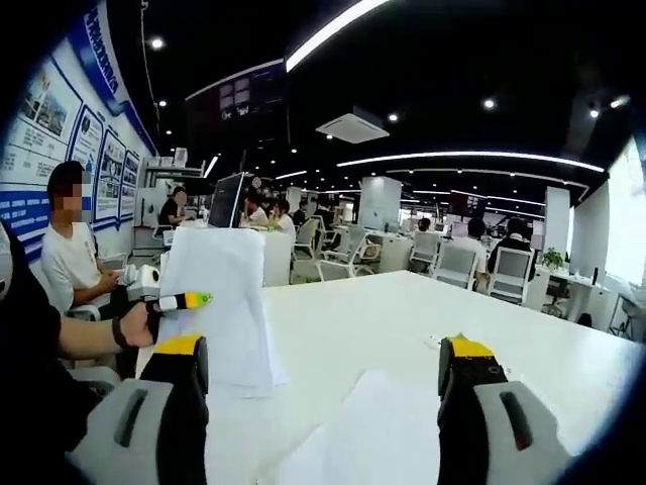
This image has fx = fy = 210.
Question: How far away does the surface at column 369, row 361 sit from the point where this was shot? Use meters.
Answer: 0.353 meters

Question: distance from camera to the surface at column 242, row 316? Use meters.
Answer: 0.317 meters

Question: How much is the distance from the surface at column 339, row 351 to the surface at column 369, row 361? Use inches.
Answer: 2.5 inches

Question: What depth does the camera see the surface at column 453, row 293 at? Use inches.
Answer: 30.8 inches

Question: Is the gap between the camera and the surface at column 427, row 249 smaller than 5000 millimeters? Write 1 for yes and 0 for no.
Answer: 1

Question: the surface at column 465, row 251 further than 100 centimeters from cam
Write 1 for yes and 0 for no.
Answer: 1

